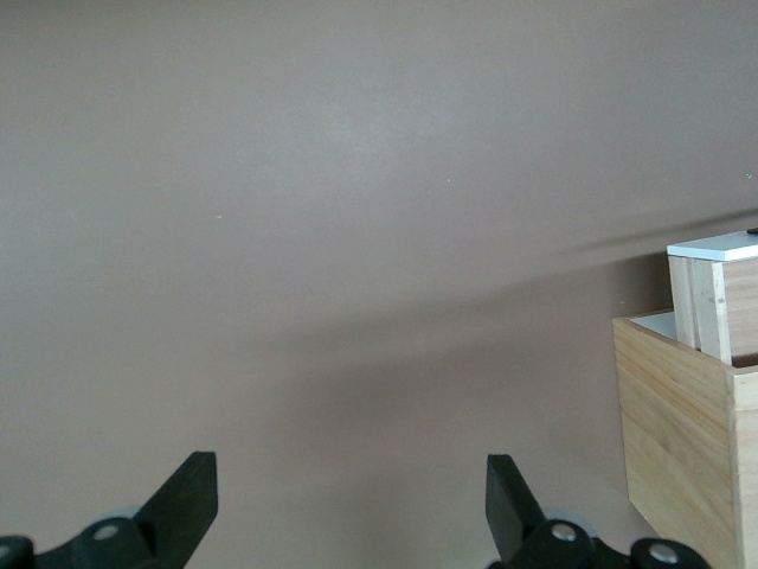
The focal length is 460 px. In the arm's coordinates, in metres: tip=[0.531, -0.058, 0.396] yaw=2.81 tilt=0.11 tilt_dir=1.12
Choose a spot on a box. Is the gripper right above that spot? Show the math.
Box: pixel (688, 403)
Spot straight below the gripper: (378, 274)
Offset right in the image ≈ 0.315 m
Offset up in the image ≈ -0.115 m
Image right, in the arm's axes = (cos(yaw), sin(yaw)) = (cos(2.81), sin(2.81)) = (-0.946, 0.326)
Image up, in the arm's axes = (-sin(yaw), cos(yaw)) = (-0.326, -0.946)
Move = offset right × image right + offset up × image up = 0.315 × (-0.946, 0.326) + (-0.115) × (-0.326, -0.946) = (-0.260, 0.211) m
New position = tip + move = (0.531, -0.058) + (-0.260, 0.211) = (0.271, 0.153) m
Length of the move = √((-0.260)² + 0.211²) = 0.335 m
Lined up (within 0.02 m)? 0.335 ≥ 0.02, so no
